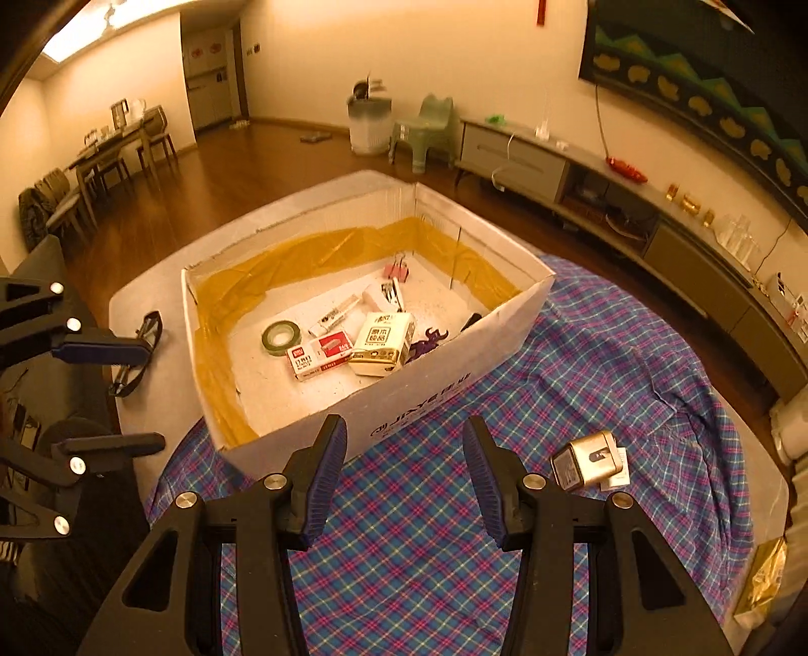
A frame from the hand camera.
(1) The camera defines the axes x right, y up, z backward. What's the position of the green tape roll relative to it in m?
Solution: (-0.149, 0.007, -0.357)
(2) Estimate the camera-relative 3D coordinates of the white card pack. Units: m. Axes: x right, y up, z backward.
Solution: (-0.022, -0.001, -0.314)
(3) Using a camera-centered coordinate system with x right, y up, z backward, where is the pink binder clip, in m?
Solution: (-0.009, 0.100, -0.421)
